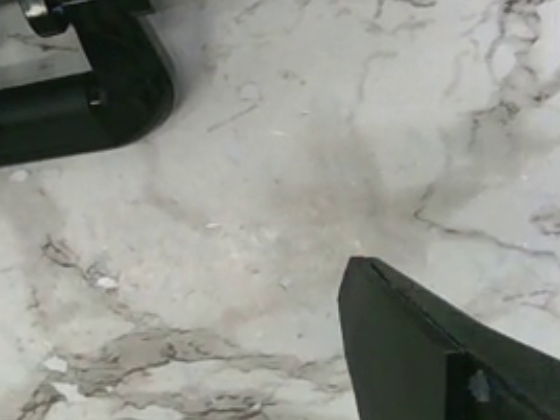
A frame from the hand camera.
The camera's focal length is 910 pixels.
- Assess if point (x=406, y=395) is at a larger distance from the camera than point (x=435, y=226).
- No.
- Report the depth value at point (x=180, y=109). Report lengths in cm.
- I'd say 27.4 cm.
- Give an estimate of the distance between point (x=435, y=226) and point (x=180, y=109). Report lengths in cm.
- Estimated: 8.2 cm.
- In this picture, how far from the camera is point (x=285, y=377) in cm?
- It's 29.3 cm away.
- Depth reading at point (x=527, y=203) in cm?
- That's 26.3 cm.
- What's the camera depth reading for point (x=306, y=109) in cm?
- About 26.7 cm from the camera.
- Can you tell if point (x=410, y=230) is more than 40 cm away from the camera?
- No.
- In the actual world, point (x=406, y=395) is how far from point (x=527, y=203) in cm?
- About 15.5 cm apart.
